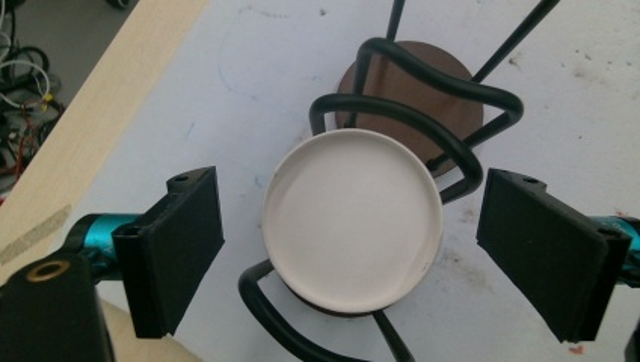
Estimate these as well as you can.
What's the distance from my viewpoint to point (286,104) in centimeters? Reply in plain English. Point (286,104) sits about 25.5 centimeters away.
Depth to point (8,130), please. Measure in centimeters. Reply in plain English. Estimated at 93.3 centimeters.
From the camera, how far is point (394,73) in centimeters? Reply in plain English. 24.4 centimeters or so.
